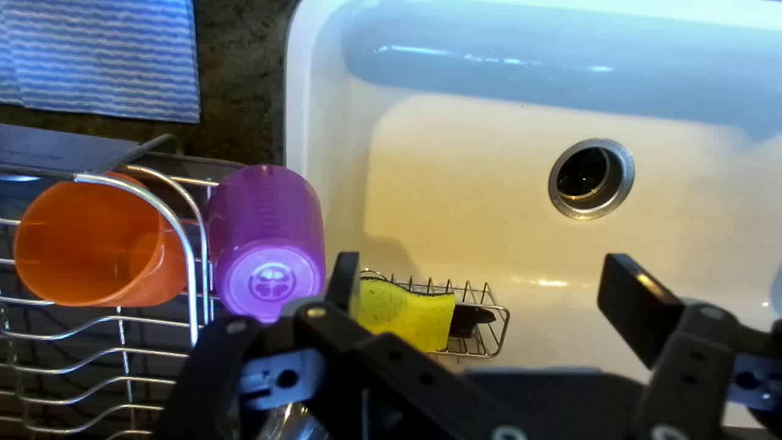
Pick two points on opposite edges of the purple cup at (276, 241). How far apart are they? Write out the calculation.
Physical span ≈ 6.4 cm
Endpoints: (209, 249), (323, 237)
Span in pixels = √((323 − 209)² + (249 − 237)²) = 115 px
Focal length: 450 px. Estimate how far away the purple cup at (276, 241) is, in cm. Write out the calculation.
Depth = focal length × physical span / span in pixels = 450 × 6.4 / 115 = 25.0 cm
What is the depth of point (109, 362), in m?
0.377
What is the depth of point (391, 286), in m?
0.471
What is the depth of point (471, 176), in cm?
59.4
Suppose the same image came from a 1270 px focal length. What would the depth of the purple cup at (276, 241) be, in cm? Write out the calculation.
Depth = focal length × physical span / span in pixels = 1270 × 6.4 / 115 = 70.7 cm
